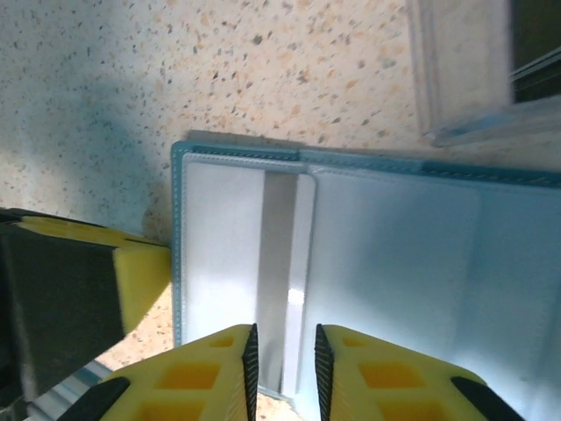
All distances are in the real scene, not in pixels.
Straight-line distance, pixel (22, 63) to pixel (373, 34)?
approximately 0.215 m

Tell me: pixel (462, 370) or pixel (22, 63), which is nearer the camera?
pixel (462, 370)

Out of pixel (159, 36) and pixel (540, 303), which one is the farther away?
pixel (159, 36)

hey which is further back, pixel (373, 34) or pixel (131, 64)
pixel (131, 64)

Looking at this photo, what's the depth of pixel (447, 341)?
approximately 0.101 m

